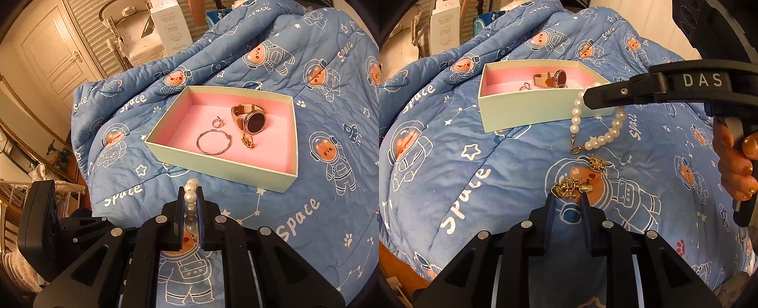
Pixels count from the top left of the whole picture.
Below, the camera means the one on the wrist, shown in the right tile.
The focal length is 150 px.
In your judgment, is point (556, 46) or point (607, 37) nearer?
point (556, 46)

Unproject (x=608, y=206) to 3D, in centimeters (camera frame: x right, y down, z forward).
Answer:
(3.7, 4.3, 12.5)

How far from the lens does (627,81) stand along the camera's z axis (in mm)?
83

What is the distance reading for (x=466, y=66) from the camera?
196 millimetres

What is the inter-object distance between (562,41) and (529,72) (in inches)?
6.19

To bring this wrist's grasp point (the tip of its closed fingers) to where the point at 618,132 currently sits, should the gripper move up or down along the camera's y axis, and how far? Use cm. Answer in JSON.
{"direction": "up", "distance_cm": 5.9}

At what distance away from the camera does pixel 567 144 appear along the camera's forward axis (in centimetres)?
16.7

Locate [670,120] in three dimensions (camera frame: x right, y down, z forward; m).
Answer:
(0.261, -0.100, 0.293)

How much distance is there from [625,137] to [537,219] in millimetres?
171

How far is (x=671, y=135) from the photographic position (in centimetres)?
24.7

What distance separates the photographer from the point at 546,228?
0.256ft

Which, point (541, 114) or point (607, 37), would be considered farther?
point (607, 37)

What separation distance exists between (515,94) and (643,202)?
0.17m

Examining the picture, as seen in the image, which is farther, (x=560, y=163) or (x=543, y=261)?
(x=560, y=163)

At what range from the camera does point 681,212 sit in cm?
13.2

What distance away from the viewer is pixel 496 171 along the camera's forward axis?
0.13 m

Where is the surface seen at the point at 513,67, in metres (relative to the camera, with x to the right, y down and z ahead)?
(-0.105, -0.175, 0.223)

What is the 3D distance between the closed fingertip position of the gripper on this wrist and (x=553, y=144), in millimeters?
64

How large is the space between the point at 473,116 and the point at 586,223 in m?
0.19

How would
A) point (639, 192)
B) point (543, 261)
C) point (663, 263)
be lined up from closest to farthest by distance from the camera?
1. point (663, 263)
2. point (543, 261)
3. point (639, 192)

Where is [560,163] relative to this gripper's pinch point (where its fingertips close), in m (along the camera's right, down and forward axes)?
(-0.008, -0.031, 0.018)

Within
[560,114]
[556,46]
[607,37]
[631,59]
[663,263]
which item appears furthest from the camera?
[631,59]

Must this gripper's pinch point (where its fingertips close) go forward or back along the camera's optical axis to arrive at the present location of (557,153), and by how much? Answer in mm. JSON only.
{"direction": "forward", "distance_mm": 25}

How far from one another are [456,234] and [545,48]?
1.305 feet

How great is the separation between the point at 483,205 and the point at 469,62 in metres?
0.29

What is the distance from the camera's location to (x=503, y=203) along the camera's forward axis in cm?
10.7

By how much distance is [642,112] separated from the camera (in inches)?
10.58
